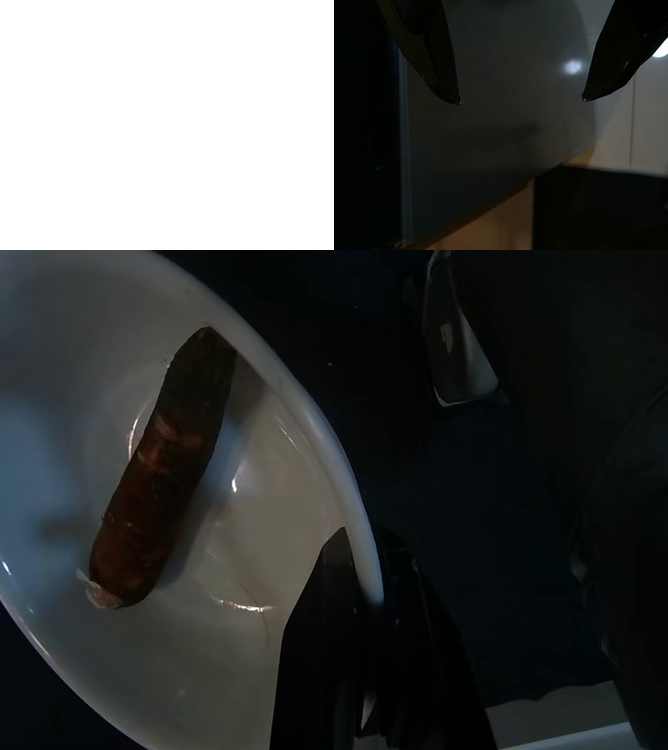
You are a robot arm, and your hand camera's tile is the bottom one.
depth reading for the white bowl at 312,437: 70mm.
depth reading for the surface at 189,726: 137mm.
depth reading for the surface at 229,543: 142mm.
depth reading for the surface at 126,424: 140mm.
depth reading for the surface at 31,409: 136mm.
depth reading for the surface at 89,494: 152mm.
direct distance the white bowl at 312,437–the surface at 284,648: 35mm.
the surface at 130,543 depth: 134mm.
